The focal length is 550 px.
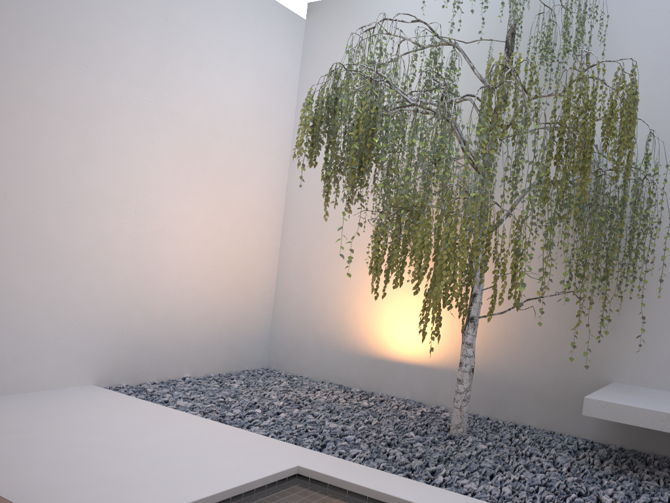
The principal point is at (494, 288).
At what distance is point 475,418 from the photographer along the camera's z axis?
4010 mm

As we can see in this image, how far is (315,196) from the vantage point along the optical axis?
492 centimetres

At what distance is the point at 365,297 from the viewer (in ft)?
15.2

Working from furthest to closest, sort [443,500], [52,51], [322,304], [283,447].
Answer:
[322,304] → [52,51] → [283,447] → [443,500]

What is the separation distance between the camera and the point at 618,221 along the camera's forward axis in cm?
318

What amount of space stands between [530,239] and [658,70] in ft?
4.59

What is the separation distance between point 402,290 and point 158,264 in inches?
71.1

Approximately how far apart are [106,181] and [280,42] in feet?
6.45

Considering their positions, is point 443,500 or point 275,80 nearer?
point 443,500

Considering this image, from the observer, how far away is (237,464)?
260 cm

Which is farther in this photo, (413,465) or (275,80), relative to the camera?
(275,80)

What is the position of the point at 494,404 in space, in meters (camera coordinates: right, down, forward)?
(0.05, 0.85, 4.07)

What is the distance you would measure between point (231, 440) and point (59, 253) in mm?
1824

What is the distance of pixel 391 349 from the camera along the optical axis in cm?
449

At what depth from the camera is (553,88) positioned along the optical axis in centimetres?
397

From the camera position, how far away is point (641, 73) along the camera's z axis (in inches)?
145

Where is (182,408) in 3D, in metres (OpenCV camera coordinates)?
(-1.96, 0.77, 3.53)

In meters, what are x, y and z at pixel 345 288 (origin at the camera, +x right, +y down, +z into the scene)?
(-1.25, 0.00, 4.73)

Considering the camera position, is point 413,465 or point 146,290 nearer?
point 413,465

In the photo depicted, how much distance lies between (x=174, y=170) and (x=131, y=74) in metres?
0.68

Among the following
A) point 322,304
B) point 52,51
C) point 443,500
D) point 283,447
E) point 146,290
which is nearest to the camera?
point 443,500

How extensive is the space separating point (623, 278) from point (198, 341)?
3.37m

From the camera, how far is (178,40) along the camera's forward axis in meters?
4.04
